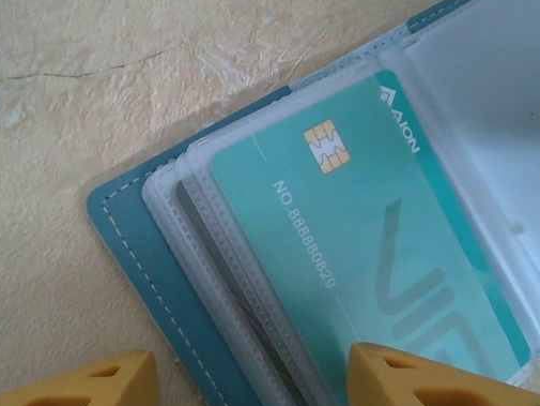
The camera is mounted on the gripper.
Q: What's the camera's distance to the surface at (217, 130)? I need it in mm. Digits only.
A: 96
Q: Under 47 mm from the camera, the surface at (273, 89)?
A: no
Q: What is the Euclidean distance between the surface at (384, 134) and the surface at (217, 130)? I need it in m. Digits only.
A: 0.04
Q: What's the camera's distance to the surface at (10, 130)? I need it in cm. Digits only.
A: 9
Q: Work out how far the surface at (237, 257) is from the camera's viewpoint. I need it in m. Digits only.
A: 0.09
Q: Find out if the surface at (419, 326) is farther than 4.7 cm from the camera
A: yes
